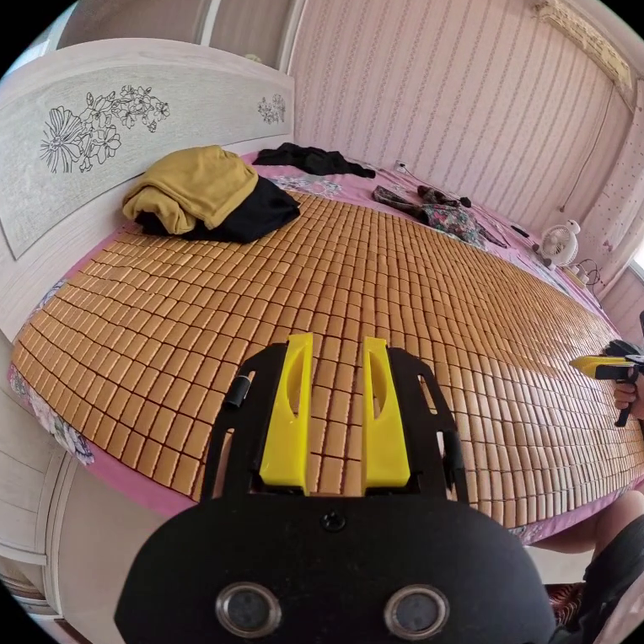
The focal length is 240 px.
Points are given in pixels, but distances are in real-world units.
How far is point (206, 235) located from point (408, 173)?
1564mm

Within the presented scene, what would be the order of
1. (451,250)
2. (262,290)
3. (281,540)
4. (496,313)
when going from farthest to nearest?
(451,250)
(496,313)
(262,290)
(281,540)

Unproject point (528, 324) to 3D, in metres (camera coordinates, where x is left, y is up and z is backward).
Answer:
(-0.515, -0.001, -0.454)

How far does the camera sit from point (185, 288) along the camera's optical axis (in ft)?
1.139

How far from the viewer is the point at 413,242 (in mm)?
604

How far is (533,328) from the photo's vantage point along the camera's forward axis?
0.450 m

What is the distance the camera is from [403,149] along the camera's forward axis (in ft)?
4.413

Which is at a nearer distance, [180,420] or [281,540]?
[281,540]

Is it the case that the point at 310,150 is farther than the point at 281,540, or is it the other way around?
the point at 310,150

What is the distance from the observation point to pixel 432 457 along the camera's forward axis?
60mm

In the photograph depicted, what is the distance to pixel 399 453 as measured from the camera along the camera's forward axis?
6.3 cm

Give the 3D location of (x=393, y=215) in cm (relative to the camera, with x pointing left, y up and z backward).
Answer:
(-22.8, 35.3, -71.5)

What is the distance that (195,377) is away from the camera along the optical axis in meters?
0.254

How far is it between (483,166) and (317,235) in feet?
5.389

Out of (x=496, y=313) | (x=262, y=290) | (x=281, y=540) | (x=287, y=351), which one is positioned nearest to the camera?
(x=281, y=540)

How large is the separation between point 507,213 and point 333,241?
5.945ft

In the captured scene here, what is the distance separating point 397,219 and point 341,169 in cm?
58.5

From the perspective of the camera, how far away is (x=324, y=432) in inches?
9.38

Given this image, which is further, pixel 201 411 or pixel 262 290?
pixel 262 290

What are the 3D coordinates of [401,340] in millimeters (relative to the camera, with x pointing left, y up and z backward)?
(-120, -28, -344)

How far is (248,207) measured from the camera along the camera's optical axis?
0.480 meters

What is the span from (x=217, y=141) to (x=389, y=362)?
104.7cm

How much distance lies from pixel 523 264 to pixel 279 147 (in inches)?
49.43
